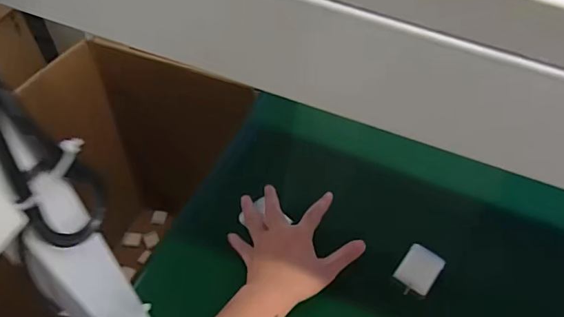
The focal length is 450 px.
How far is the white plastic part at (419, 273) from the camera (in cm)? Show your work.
Edge pixels: (431, 251), (404, 293)
Physical size ≈ 5.8 cm
Size in pixels = √((431 - 404)² + (293 - 251)²) = 50 px
Distance from the camera = focal length × physical size / size in pixels = 450 × 5.8 / 50 = 52.2 cm
